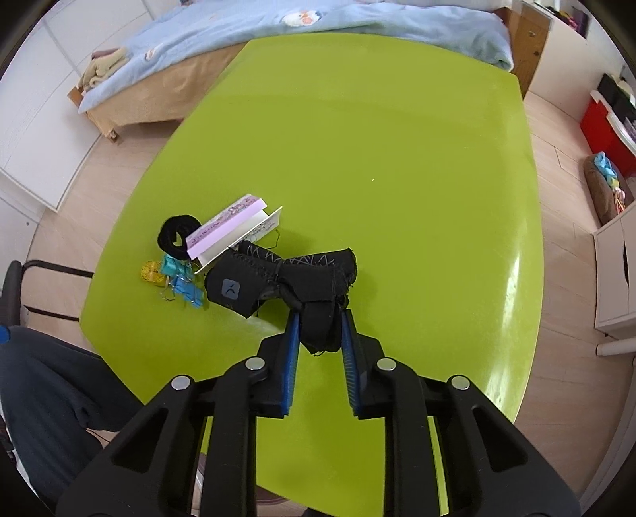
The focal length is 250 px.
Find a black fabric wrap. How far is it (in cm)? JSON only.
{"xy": [250, 275], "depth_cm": 12.0}
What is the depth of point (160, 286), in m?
0.178
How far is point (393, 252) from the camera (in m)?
0.162
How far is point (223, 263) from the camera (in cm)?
12.1
